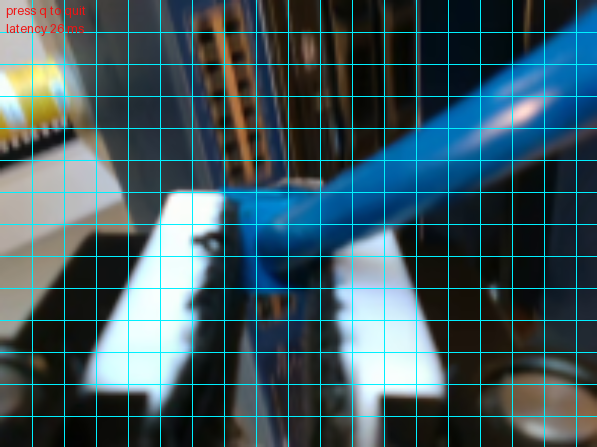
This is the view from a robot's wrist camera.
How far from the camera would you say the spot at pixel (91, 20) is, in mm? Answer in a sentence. From the viewpoint of this photo, the spot at pixel (91, 20) is 405 mm away.
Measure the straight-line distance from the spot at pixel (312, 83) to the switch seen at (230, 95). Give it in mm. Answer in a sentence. distance from the spot at pixel (312, 83) to the switch seen at (230, 95) is roughly 45 mm
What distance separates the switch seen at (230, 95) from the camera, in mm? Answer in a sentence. Measured from the camera, the switch seen at (230, 95) is 321 mm away.
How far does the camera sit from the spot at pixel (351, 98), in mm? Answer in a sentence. The spot at pixel (351, 98) appears at a camera distance of 354 mm.
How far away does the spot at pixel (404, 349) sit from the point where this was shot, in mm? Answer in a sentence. The range from the camera to the spot at pixel (404, 349) is 71 mm.
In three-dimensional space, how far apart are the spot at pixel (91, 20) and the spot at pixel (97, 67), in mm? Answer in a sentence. distance from the spot at pixel (91, 20) to the spot at pixel (97, 67) is roughly 47 mm
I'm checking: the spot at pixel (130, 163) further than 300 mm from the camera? yep
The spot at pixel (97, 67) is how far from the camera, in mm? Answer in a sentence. The depth at the spot at pixel (97, 67) is 447 mm.
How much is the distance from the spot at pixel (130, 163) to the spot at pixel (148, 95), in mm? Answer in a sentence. The direct distance between the spot at pixel (130, 163) and the spot at pixel (148, 95) works out to 133 mm.
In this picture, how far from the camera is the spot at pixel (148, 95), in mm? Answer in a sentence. The camera sees the spot at pixel (148, 95) at a depth of 365 mm.
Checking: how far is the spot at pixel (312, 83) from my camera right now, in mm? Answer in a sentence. The estimated depth of the spot at pixel (312, 83) from the camera is 338 mm.
